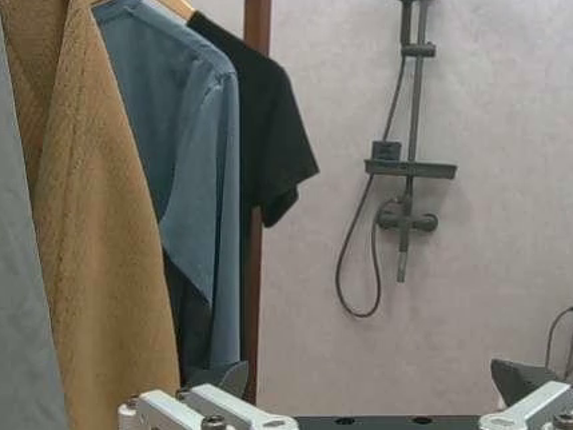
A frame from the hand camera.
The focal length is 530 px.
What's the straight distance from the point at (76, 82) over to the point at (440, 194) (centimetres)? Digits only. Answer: 141.0
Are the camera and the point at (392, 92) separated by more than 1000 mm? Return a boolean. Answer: true
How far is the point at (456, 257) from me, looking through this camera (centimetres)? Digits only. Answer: 167.4
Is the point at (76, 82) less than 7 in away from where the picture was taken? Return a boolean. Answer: false
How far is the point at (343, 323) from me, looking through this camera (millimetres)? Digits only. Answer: 1777
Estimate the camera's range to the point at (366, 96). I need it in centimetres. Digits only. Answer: 172.9
